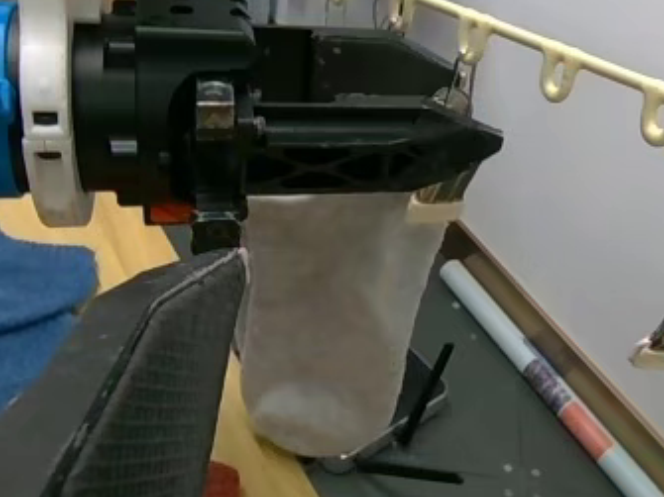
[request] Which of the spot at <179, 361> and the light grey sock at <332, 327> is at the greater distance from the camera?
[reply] the light grey sock at <332, 327>
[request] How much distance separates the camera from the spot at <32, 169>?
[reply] 20.2 cm
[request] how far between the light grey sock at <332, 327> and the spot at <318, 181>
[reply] 13.3 cm
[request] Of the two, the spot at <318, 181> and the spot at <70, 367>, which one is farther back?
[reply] the spot at <318, 181>
